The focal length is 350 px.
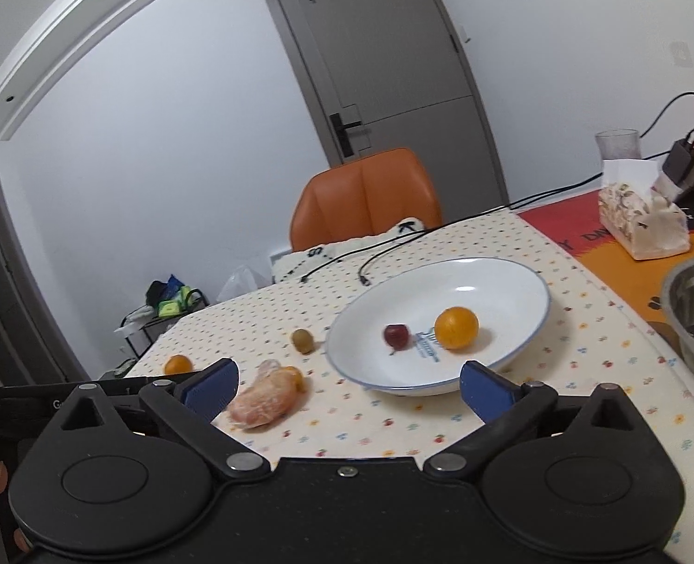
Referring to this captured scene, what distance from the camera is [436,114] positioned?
161.2cm

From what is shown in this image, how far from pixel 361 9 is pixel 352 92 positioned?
0.497 metres

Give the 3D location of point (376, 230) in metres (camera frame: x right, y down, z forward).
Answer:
(0.088, -0.151, 1.016)

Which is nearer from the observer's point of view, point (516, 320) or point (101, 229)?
point (516, 320)

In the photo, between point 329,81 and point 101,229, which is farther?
point 101,229

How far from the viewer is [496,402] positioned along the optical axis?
0.320ft

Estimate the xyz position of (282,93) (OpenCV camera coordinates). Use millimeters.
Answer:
(-342, -987, 1607)

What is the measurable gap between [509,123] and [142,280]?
2.329 meters

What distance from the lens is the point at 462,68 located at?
59.22 inches

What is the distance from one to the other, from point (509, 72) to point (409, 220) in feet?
3.003

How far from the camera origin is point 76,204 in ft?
5.999

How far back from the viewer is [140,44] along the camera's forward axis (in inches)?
57.27

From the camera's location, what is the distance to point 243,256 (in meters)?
1.945

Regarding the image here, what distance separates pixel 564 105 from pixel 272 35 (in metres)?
1.462

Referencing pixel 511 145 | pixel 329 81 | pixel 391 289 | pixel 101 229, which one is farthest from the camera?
pixel 101 229

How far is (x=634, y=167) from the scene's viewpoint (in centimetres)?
30.2

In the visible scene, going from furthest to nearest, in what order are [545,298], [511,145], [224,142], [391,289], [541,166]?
[224,142]
[511,145]
[541,166]
[391,289]
[545,298]

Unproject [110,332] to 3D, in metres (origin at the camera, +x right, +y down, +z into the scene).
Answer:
(-1.818, 0.388, 2.196)

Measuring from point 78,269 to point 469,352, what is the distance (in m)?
2.727

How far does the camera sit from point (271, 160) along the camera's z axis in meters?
1.744

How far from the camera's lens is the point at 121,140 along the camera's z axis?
1.682 m

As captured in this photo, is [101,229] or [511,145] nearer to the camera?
[511,145]

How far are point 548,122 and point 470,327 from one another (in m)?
1.168
